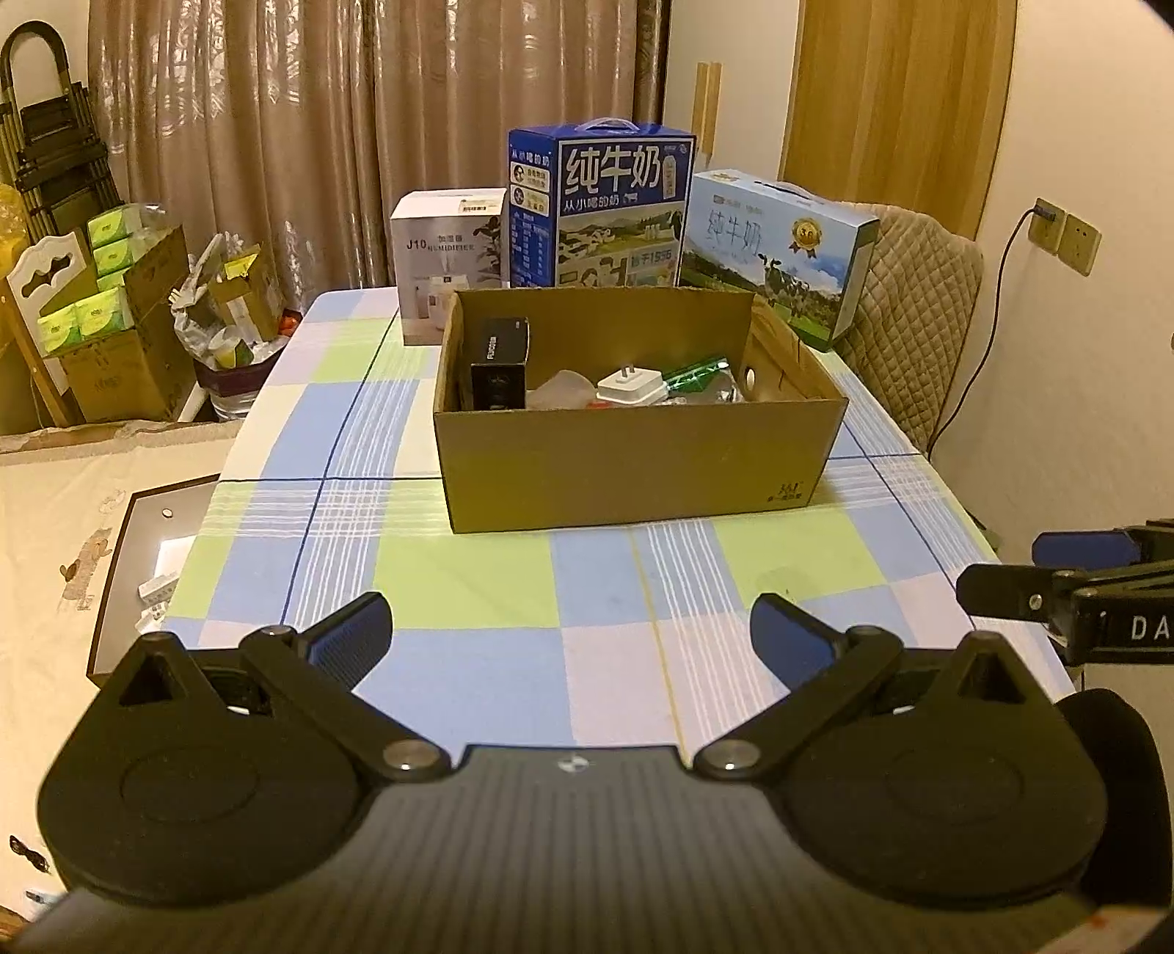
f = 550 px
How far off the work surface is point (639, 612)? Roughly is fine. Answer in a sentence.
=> Point (639, 612) is 0cm above the work surface.
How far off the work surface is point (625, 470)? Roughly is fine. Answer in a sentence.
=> Measured up from the work surface, point (625, 470) is at 6cm.
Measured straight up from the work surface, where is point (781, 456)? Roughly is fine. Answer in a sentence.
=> Relative to the work surface, the height of point (781, 456) is 7cm.
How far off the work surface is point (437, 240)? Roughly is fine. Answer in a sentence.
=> Relative to the work surface, the height of point (437, 240) is 15cm.
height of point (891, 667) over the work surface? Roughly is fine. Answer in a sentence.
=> Measured up from the work surface, point (891, 667) is at 28cm.
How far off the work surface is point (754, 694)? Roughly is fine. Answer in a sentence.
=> Relative to the work surface, the height of point (754, 694) is 0cm.
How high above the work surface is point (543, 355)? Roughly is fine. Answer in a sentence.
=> Point (543, 355) is 5cm above the work surface.
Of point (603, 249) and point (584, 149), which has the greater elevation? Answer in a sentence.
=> Of point (603, 249) and point (584, 149), point (584, 149) is higher.
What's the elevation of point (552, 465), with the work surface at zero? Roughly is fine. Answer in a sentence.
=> Relative to the work surface, the height of point (552, 465) is 7cm.
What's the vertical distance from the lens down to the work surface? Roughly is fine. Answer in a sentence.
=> The lens's height over the work surface is 35cm.
